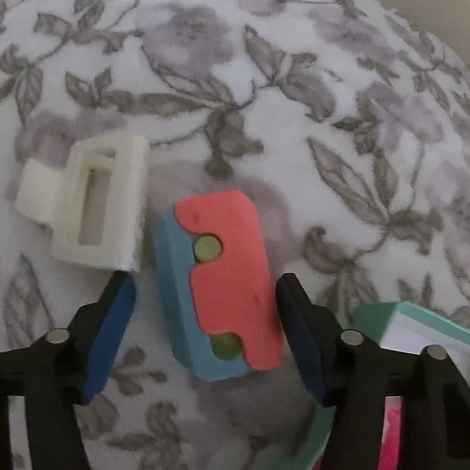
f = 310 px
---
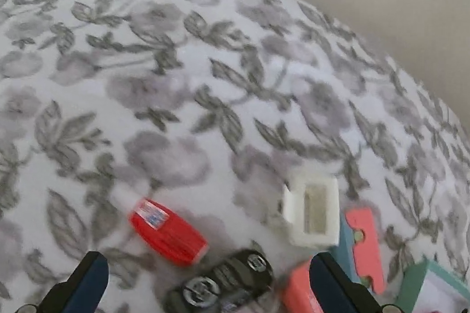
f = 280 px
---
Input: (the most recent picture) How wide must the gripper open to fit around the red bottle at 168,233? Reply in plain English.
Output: I'd estimate 2.6 cm.
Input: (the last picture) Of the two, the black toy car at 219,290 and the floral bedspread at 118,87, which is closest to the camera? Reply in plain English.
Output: The nearer one is the black toy car.
